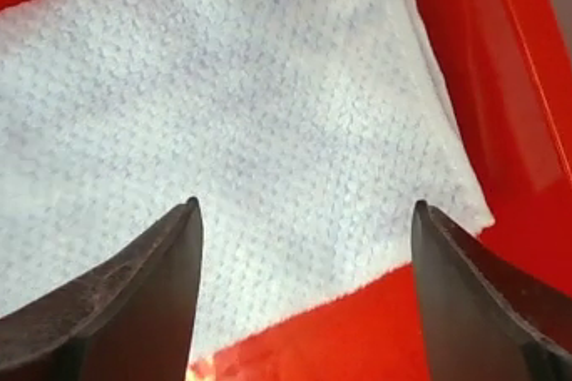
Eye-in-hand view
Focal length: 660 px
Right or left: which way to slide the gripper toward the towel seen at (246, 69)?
left
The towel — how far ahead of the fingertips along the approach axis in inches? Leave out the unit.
3.0
